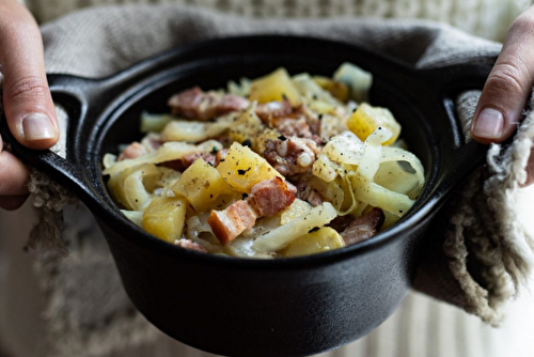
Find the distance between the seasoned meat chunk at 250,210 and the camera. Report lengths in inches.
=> 15.0in
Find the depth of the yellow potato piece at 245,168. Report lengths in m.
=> 0.391m
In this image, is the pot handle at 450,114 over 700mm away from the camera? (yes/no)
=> No
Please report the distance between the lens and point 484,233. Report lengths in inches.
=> 15.9in
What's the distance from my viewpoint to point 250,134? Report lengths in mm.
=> 436mm
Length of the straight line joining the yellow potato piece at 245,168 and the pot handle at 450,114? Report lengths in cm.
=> 10.6cm
